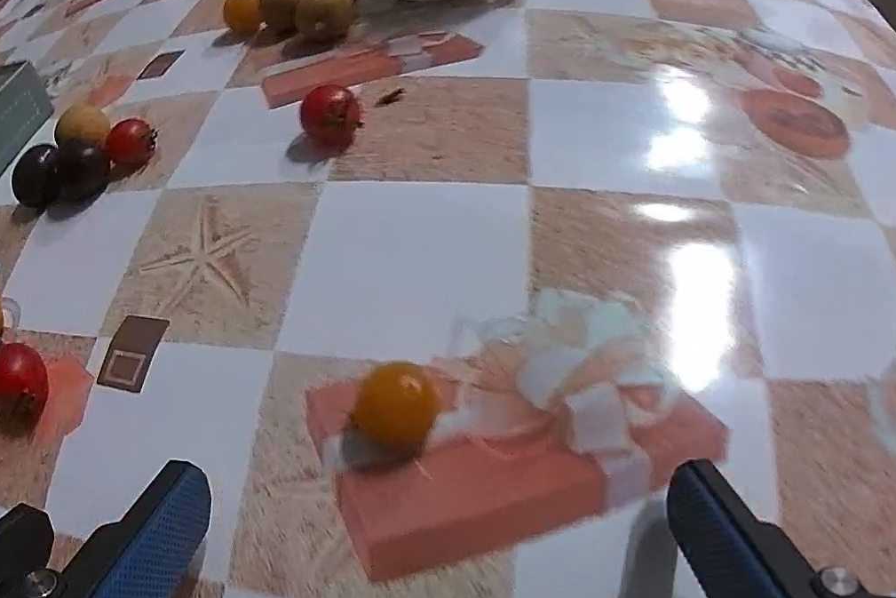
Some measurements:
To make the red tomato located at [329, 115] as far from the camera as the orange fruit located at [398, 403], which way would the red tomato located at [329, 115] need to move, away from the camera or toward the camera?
toward the camera
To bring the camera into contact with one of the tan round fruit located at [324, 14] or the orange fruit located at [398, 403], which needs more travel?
the tan round fruit
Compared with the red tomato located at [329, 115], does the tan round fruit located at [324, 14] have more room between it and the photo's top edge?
no
